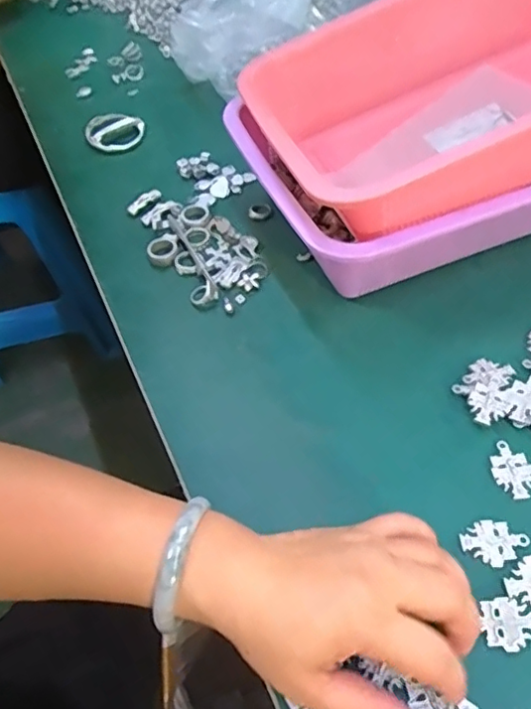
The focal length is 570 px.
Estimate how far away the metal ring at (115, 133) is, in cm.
60.9
